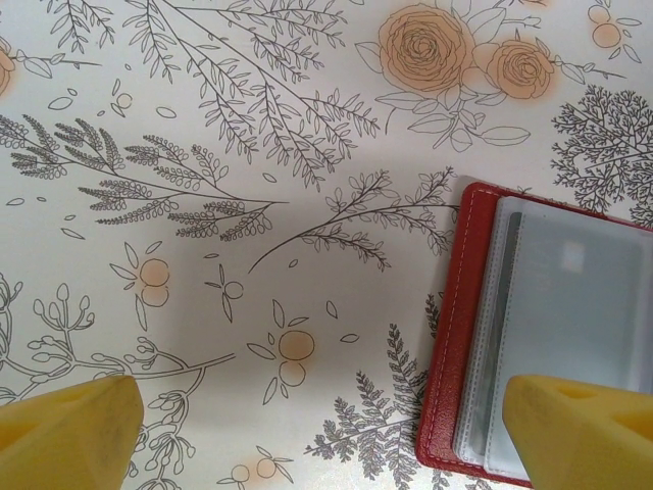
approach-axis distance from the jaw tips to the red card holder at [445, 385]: 0.04 meters
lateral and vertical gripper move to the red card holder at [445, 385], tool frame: right by 0.04 meters, down by 0.04 meters
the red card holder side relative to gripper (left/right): right
